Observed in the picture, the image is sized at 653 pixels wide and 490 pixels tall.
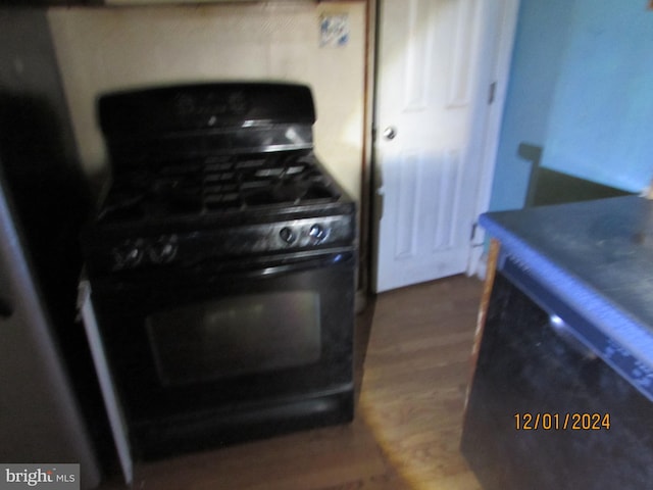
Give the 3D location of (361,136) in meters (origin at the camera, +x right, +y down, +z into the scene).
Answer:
(0.15, -0.46, 1.99)

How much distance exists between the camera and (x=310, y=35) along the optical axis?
179cm

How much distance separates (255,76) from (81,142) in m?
0.69

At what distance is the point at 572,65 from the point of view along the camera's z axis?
1.68 metres

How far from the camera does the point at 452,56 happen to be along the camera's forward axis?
203 cm

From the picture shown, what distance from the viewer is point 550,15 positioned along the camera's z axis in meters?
1.82

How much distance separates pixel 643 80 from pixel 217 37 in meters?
1.38

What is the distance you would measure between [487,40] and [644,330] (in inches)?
66.3

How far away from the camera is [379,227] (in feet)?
7.40

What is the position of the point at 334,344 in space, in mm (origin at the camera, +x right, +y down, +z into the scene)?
(24, 309, 1467)

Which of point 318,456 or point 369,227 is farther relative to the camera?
point 369,227

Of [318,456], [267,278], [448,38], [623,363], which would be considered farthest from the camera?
[448,38]

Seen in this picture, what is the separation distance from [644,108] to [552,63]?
1.87 feet

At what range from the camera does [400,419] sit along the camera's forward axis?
1689 mm

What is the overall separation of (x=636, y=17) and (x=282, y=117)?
115 cm

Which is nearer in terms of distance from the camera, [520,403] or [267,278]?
[520,403]

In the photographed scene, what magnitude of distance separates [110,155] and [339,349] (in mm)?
1068

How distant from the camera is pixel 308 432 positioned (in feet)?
5.40

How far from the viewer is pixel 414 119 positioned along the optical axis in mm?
2100

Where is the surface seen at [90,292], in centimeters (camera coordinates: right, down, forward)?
(-61, 12, 122)

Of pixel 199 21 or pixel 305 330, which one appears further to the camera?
pixel 199 21

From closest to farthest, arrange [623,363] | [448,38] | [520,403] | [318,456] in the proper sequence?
[623,363] → [520,403] → [318,456] → [448,38]

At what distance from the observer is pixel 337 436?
163cm
